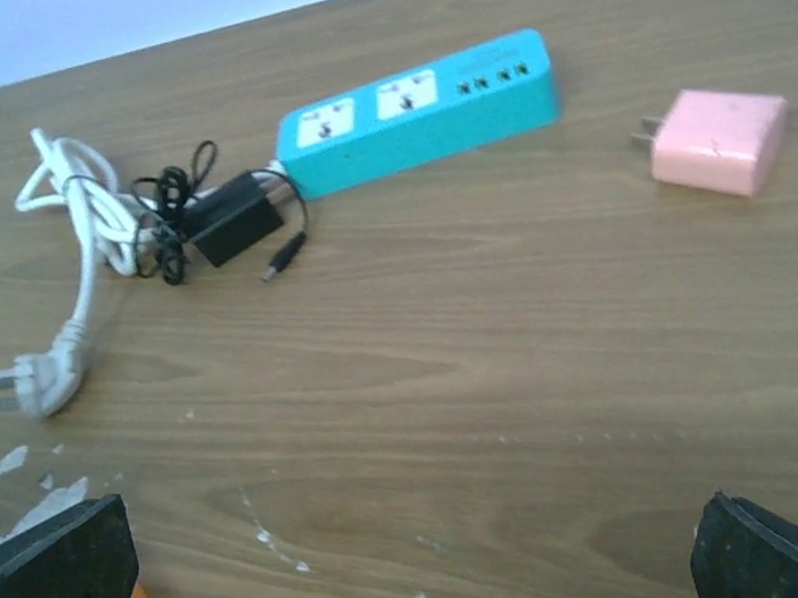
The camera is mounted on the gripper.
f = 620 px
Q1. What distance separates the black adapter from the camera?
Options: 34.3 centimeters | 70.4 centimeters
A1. 34.3 centimeters

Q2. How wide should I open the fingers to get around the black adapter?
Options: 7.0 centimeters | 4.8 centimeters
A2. 4.8 centimeters

